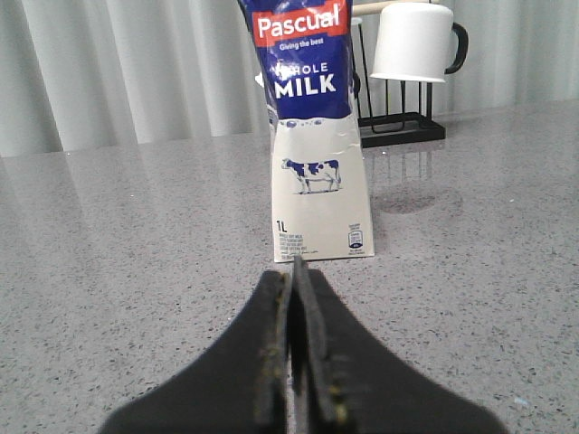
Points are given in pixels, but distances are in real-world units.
distance from the point at (446, 292) to the point at (186, 121)?
Answer: Roughly 613 mm in a straight line.
distance from the point at (380, 353) to the point at (474, 272)?
Answer: Roughly 242 mm in a straight line.
distance from the point at (526, 53) to the point at (10, 51)?
Answer: Roughly 859 mm in a straight line.
What's the distance from my viewpoint to the point at (10, 51)?
Answer: The camera is 735 mm from the point at (10, 51).
